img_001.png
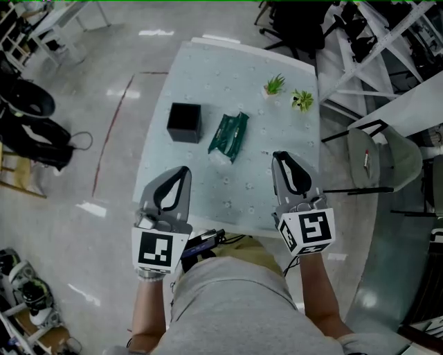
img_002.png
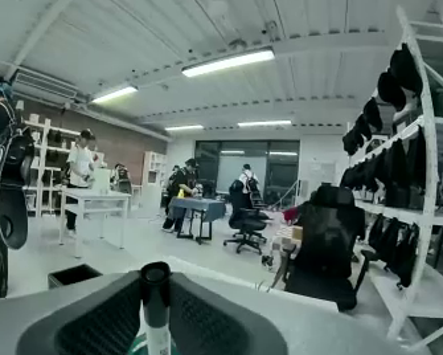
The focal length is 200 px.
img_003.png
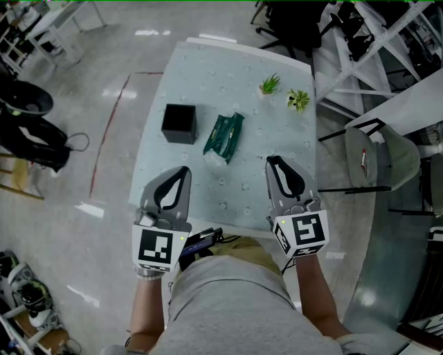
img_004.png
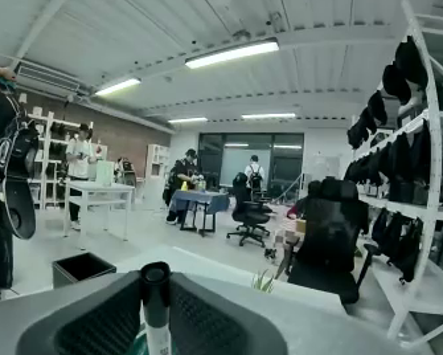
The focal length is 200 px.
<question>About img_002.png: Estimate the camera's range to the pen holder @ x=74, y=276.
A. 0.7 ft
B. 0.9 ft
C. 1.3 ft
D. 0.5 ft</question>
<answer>B</answer>
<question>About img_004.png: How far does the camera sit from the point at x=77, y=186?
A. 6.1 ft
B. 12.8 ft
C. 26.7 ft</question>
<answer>A</answer>
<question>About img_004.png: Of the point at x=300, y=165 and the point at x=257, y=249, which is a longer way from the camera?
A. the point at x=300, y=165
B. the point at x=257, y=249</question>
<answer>A</answer>
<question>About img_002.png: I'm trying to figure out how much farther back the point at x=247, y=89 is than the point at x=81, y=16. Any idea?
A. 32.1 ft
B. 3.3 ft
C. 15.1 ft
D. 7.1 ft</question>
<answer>D</answer>
